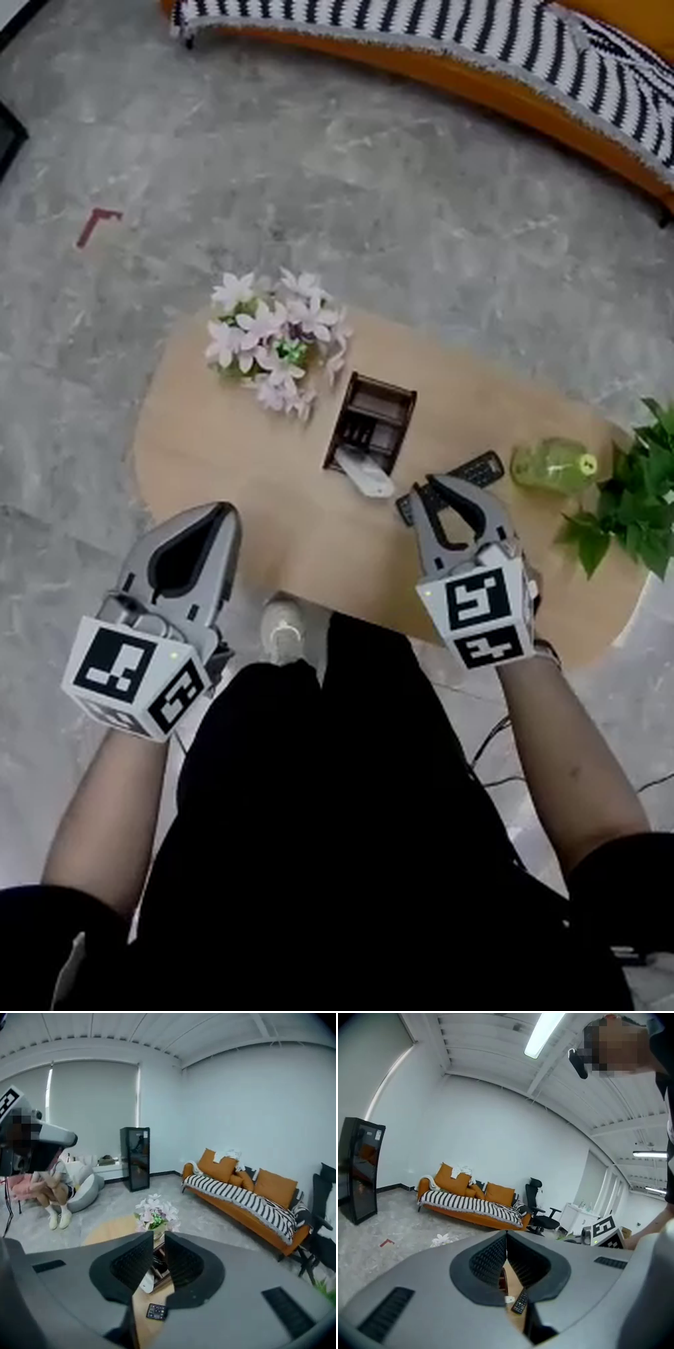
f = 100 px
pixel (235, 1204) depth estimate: 1.01 m
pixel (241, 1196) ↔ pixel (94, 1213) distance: 1.84 m
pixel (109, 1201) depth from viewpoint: 1.38 m
